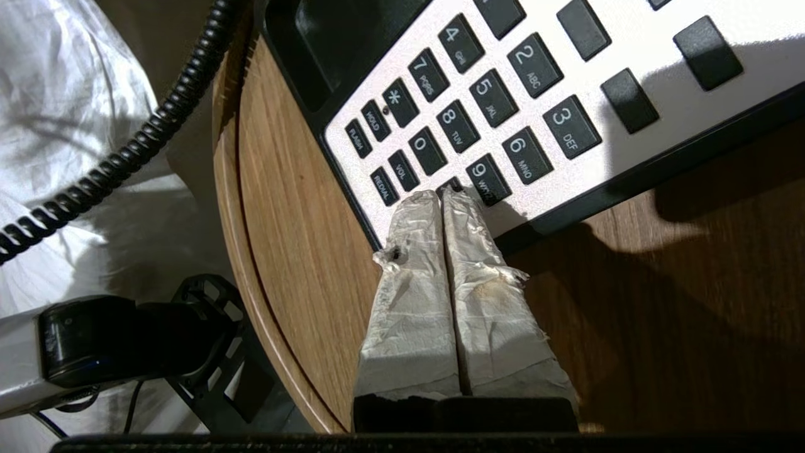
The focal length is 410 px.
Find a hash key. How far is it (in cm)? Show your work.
Pixel: (568, 121)
Edges: (558, 104), (585, 150)
Size in the image = sqrt((585 - 558)^2 + (150 - 104)^2) = 53 px
True size: about 1.4 cm
Depth = focal length * true size / size in the image = 410 * 1.4 / 53 = 10.8 cm
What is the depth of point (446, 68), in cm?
12.8
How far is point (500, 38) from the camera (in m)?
0.114
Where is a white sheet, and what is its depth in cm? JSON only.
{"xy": [77, 95], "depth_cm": 36.4}
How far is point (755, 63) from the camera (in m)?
0.082
